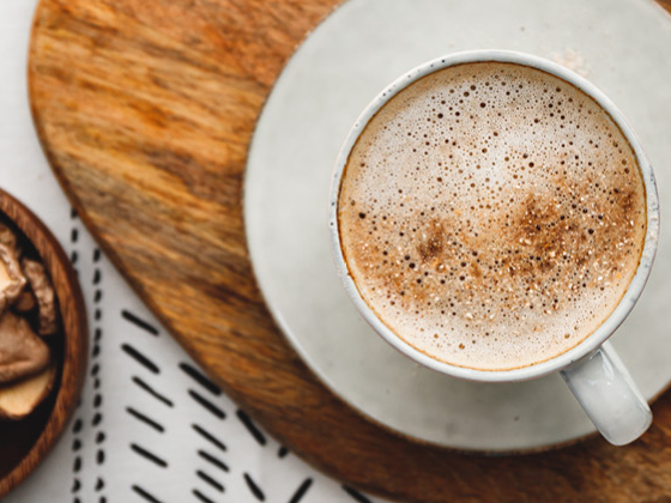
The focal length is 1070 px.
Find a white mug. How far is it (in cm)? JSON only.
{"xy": [590, 355], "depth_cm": 28.5}
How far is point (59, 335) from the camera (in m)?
0.371
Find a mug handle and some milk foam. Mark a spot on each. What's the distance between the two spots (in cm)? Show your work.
Mug handle: at (609, 395), depth: about 28.2 cm
Milk foam: at (493, 216), depth: about 30.1 cm
Difference across the image: about 5.6 cm
Depth difference = 30.1 - 28.2 = 1.9 cm
Straight-line distance = sqrt(difference across the image^2 + depth difference^2) = sqrt(5.6^2 + 1.9^2) = 5.9 cm
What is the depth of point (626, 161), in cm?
29.5
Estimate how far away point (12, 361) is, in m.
0.353
